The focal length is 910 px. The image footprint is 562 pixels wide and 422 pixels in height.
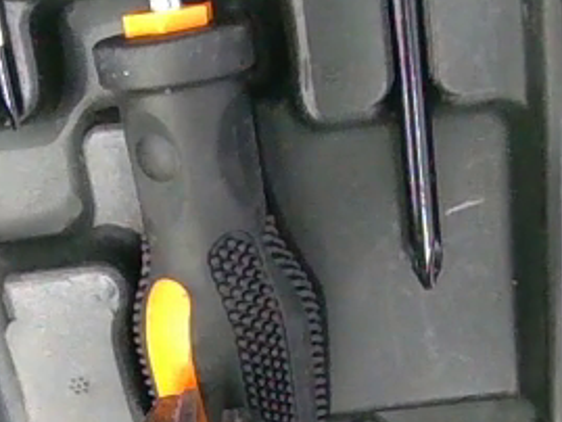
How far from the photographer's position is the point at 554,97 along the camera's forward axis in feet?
0.46

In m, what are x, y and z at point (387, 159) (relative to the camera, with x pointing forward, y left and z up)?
(0.154, -0.017, 0.008)

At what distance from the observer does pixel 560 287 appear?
14.5 cm

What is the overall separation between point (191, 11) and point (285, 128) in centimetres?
2.6

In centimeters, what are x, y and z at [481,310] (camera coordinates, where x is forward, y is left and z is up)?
(16.2, -3.5, -1.8)

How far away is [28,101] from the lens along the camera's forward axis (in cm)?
15.0

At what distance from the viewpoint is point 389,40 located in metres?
0.14

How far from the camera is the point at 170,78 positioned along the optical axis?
0.14 m

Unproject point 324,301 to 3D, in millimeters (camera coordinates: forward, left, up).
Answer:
(161, -8, -16)

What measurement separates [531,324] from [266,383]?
0.158ft

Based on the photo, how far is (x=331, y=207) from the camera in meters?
0.16

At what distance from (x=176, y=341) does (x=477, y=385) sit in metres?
0.06

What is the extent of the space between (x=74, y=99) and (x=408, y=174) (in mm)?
59

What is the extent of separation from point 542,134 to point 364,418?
66 mm

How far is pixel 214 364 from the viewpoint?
0.14 meters

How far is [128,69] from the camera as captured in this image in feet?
0.46

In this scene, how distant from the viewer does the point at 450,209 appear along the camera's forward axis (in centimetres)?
15.6

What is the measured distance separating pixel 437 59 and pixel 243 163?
0.03m
